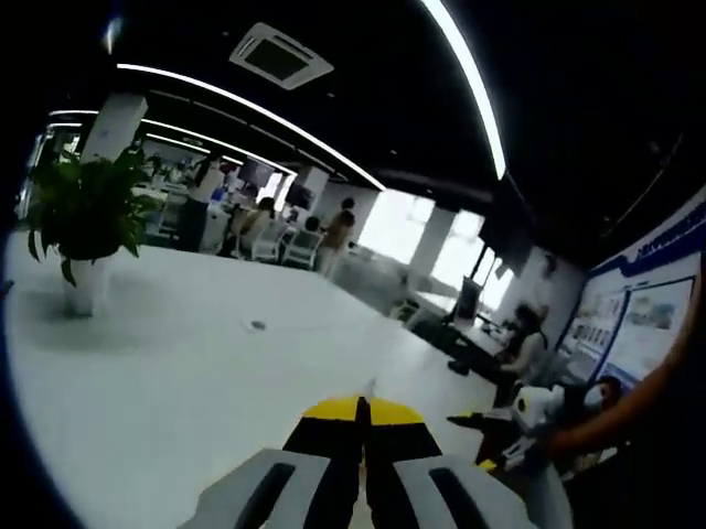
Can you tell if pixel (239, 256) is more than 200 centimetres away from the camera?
Yep.
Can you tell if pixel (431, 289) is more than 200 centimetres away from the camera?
Yep.
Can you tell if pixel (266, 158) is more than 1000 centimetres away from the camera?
Nope.
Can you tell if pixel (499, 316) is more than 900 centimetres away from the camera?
Nope.
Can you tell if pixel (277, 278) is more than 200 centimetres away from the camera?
Nope.
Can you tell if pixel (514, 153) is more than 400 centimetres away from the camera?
Nope.
